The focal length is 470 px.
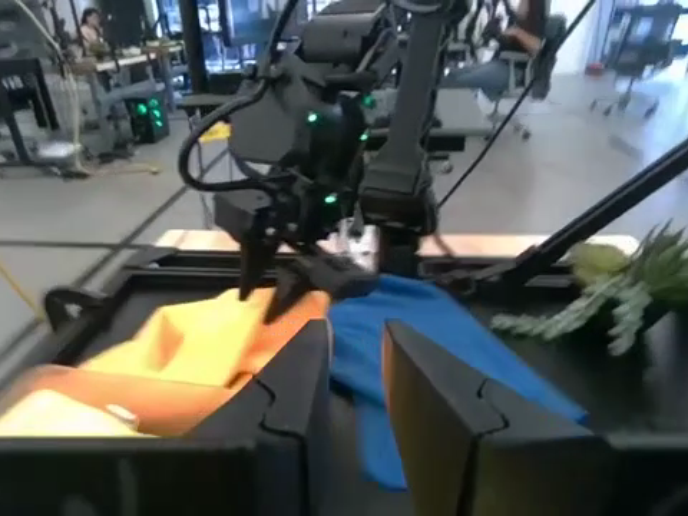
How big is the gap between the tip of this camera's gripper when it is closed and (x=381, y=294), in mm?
472

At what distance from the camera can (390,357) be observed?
9.5 centimetres

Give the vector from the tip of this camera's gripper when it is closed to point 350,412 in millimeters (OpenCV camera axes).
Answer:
(2, 121, 314)

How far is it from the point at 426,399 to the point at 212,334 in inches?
16.10

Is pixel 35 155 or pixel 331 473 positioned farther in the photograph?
pixel 35 155

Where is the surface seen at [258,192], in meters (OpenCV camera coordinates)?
(-0.070, -0.053, 0.375)

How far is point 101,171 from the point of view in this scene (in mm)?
4047

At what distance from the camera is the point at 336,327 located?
524 millimetres

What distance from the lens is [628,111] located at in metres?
4.388

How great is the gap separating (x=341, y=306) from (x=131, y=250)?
2409 mm

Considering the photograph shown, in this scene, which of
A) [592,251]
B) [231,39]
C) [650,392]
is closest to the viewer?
[650,392]

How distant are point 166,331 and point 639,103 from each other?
512.2 cm

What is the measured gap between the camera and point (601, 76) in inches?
178.67

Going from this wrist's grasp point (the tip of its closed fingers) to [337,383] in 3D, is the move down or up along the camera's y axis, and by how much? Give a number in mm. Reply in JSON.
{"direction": "down", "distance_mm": 103}

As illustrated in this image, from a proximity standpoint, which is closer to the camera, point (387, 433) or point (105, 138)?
point (387, 433)

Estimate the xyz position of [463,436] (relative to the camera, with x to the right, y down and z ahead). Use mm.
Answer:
(16, 24, 63)

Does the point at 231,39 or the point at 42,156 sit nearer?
the point at 231,39

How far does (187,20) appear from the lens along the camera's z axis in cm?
118.3

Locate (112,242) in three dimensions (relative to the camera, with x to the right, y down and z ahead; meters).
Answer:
(-1.401, -0.091, 2.711)

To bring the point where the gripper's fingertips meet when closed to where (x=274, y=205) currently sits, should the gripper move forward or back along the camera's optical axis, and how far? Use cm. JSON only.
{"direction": "forward", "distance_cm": 26.2}

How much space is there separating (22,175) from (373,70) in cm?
464.0

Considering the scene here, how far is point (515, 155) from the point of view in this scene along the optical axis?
378.8 centimetres

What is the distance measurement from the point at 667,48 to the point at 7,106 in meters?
5.687

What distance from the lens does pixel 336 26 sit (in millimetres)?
366

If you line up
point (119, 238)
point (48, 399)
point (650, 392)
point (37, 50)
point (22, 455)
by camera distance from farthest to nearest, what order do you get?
point (37, 50) → point (119, 238) → point (650, 392) → point (48, 399) → point (22, 455)

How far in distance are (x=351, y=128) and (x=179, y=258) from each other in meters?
0.411

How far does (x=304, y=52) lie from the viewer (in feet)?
1.237
